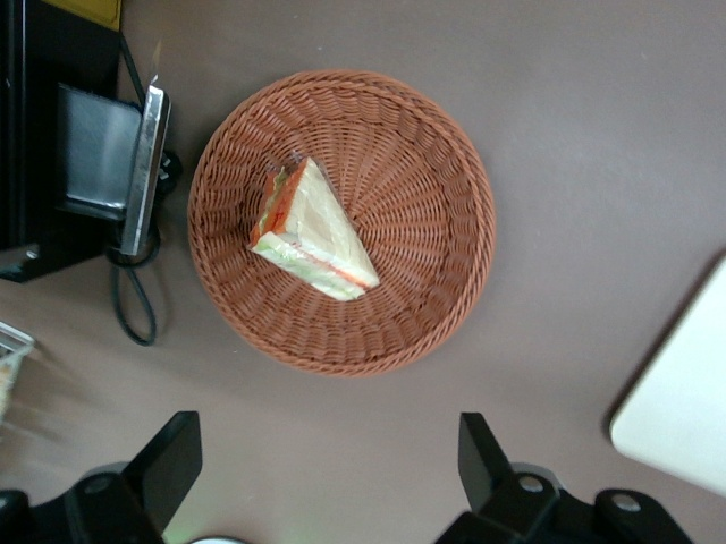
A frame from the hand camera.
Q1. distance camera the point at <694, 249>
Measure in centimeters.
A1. Estimated at 44.6 centimeters.

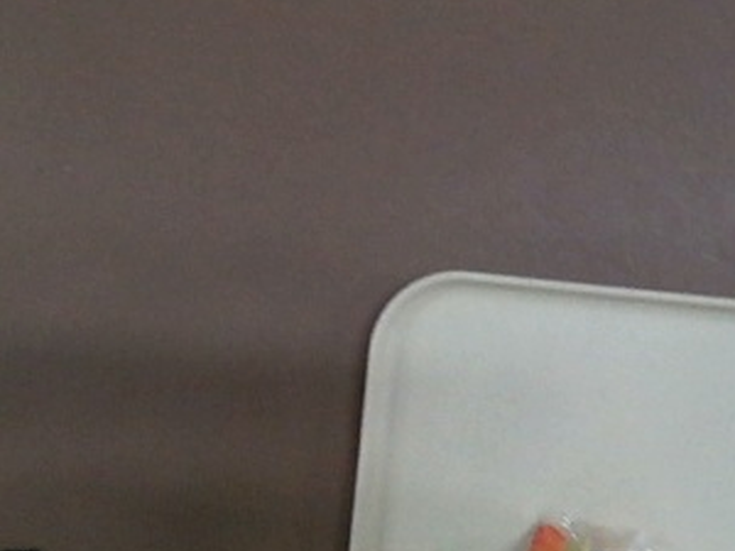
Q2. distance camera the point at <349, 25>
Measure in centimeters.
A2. Estimated at 38.1 centimeters.

